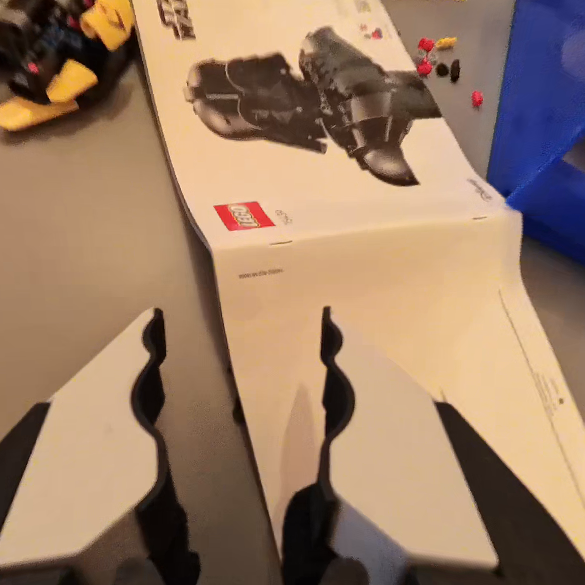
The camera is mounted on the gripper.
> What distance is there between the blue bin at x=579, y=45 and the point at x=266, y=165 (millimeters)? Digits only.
189
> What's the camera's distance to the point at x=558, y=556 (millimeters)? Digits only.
61
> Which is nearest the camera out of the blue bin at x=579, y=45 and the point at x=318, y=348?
point at x=318, y=348
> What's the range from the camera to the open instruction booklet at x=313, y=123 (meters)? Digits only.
0.252
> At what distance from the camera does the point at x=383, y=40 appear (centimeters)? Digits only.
30.9
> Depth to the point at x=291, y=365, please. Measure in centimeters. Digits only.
18.3
